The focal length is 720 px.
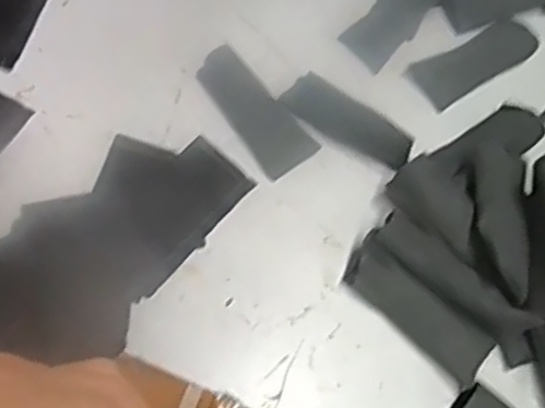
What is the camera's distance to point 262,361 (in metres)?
0.457

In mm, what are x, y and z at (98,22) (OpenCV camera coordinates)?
(-138, -144, 556)

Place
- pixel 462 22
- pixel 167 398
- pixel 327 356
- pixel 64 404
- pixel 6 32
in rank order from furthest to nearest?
1. pixel 462 22
2. pixel 6 32
3. pixel 327 356
4. pixel 167 398
5. pixel 64 404

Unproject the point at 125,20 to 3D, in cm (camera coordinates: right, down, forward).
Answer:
(-11.7, -14.7, 56.1)

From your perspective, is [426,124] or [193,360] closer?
[193,360]

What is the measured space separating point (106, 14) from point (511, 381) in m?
0.393

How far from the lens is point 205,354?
0.451m

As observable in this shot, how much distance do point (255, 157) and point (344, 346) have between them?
0.477ft

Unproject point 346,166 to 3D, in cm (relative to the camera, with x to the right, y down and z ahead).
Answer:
(5.3, -2.7, 52.9)

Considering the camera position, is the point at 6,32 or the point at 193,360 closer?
the point at 193,360

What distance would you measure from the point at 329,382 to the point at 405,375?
0.050 metres

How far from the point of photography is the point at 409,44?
0.589 meters

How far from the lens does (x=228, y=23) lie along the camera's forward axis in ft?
1.871

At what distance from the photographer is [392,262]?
47.8 cm

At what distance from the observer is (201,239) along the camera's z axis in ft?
1.588

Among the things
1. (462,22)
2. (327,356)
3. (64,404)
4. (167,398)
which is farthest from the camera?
(462,22)

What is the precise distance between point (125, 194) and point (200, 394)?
0.470ft

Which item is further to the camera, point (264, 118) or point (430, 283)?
point (264, 118)

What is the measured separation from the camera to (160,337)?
44.9 centimetres

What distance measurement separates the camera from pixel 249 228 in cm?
49.6

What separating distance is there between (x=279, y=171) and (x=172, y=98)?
98 millimetres

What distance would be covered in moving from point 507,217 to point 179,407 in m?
0.233

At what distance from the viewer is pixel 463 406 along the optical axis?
0.451 m
